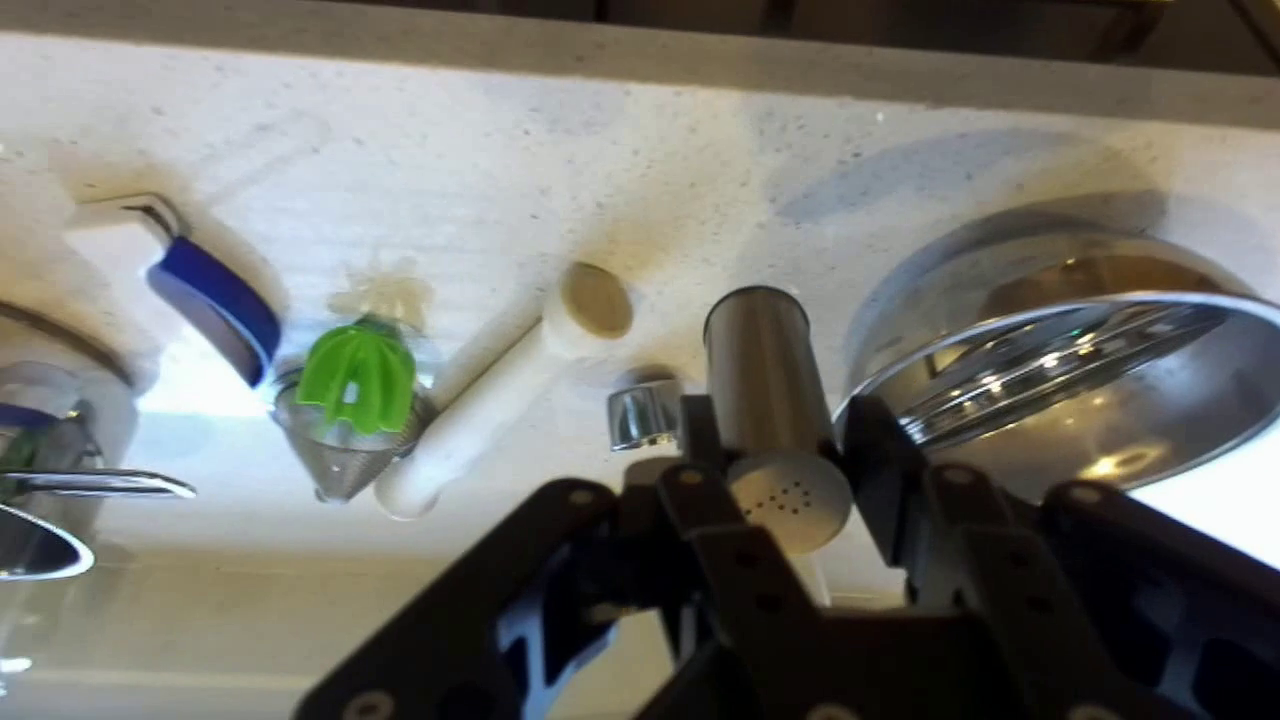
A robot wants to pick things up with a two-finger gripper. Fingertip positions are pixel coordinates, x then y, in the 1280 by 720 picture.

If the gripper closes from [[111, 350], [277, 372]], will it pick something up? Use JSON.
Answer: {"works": false, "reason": "slips"}

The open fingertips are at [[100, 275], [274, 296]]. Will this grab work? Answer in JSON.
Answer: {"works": true}

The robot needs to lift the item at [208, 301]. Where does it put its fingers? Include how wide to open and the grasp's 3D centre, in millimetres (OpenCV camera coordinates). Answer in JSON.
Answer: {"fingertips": [[103, 282], [273, 297]], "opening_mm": 82, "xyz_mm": [-231, -37, 373]}

